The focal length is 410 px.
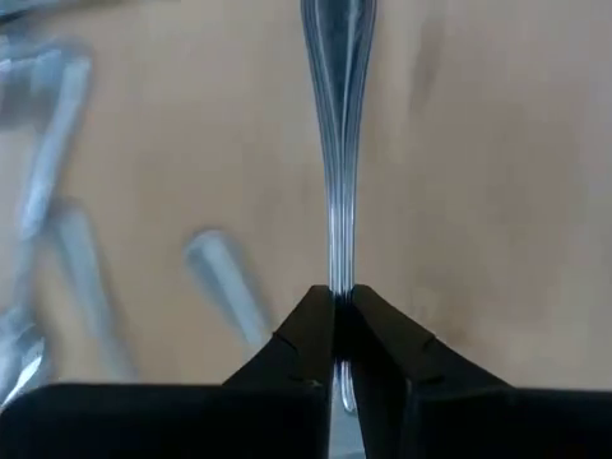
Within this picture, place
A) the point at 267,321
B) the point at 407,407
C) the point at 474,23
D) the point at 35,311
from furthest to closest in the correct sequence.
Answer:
the point at 35,311 > the point at 267,321 > the point at 474,23 > the point at 407,407

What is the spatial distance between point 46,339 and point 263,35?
0.172m

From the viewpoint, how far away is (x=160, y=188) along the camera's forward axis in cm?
16.1

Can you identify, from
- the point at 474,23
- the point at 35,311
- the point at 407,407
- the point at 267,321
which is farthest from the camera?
the point at 35,311

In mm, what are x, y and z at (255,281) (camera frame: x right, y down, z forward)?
(-20, 20, 161)

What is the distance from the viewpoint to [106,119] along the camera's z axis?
160 mm

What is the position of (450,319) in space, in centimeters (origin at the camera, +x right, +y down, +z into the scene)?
(5.0, 3.1, 14.6)

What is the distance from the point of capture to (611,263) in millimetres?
130

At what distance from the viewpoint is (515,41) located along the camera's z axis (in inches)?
4.82

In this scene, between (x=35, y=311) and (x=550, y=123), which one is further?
(x=35, y=311)

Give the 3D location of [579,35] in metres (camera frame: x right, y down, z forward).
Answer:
(0.076, -0.054, 0.119)

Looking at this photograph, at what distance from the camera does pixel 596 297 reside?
5.25 inches

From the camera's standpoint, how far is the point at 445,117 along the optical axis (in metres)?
0.132

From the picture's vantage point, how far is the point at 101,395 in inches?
1.34

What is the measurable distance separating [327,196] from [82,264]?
0.377 feet

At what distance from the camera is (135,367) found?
18.5cm

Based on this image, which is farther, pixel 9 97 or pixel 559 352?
pixel 9 97

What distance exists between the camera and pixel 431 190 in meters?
0.138

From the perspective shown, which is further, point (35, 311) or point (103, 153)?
point (35, 311)

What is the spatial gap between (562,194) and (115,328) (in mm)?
182

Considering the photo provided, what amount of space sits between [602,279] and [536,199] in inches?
1.28

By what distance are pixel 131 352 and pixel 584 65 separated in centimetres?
19.9
